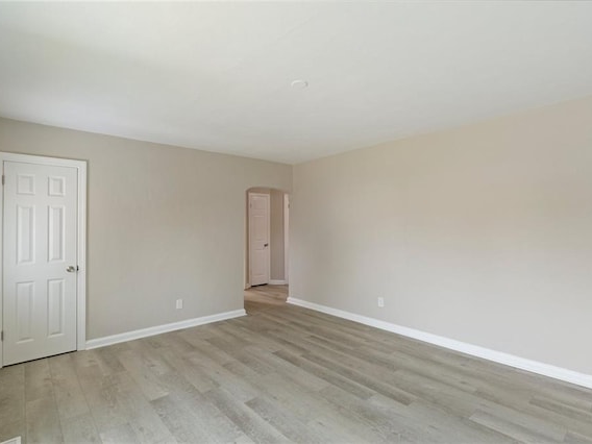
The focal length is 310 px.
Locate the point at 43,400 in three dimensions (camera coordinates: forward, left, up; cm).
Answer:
(253, 208, -147)

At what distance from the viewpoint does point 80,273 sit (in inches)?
143

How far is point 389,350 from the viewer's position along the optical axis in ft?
11.7

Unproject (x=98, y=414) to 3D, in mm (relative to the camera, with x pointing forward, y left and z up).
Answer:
(2345, 1505, -1464)

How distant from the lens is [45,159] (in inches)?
135

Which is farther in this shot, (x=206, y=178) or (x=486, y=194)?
(x=206, y=178)

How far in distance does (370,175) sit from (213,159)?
7.90 ft

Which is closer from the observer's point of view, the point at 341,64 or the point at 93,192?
the point at 341,64

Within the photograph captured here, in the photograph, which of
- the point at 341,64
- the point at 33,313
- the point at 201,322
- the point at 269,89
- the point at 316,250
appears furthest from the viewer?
the point at 316,250

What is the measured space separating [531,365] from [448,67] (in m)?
2.93

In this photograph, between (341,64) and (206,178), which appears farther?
(206,178)

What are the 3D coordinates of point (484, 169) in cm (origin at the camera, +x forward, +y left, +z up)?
(342, -207, 58)

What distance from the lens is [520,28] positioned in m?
1.82

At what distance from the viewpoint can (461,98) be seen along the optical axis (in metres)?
2.80

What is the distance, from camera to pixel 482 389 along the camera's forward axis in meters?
2.72

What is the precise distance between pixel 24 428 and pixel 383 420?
2.57m

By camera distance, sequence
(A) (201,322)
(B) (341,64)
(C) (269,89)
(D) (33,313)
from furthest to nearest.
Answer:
(A) (201,322)
(D) (33,313)
(C) (269,89)
(B) (341,64)

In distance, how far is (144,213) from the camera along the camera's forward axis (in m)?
4.12

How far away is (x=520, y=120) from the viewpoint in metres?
3.15

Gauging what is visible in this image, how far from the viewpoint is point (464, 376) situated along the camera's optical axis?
295 centimetres

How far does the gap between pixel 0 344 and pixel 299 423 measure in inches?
125

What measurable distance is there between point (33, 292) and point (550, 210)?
5373mm

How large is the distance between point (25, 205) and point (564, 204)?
5.42 metres
